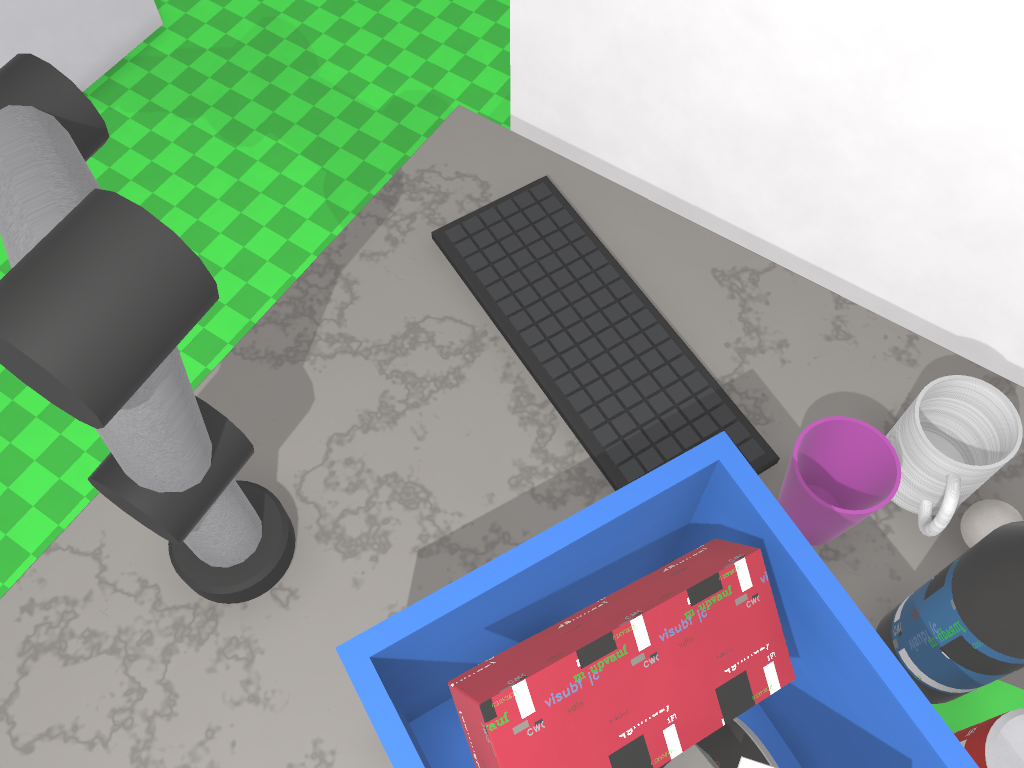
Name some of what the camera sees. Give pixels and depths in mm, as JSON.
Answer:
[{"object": "mug", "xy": [959, 433], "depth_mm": 801}, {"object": "box", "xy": [633, 670], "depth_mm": 510}]

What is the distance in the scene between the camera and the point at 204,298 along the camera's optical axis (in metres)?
0.426

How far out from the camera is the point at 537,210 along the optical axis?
92.1 cm

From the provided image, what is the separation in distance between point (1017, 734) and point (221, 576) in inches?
21.85

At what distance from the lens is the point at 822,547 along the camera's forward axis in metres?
0.779

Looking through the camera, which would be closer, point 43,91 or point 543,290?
point 43,91

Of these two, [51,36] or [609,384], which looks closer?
[609,384]

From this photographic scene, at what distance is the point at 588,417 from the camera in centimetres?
81.6

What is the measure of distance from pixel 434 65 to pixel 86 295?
1.629 m

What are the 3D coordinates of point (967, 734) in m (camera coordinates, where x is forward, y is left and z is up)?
(0.636, -0.300, -0.231)

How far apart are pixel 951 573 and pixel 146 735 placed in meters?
0.576

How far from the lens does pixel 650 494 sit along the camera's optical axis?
0.566 m

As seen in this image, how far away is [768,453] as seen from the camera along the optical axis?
803 mm

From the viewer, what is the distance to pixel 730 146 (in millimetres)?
992

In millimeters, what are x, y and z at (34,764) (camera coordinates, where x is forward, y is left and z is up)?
(703, 348, -278)

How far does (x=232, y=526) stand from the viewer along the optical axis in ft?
2.262

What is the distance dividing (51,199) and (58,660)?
0.433 metres

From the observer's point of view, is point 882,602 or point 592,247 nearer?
point 882,602
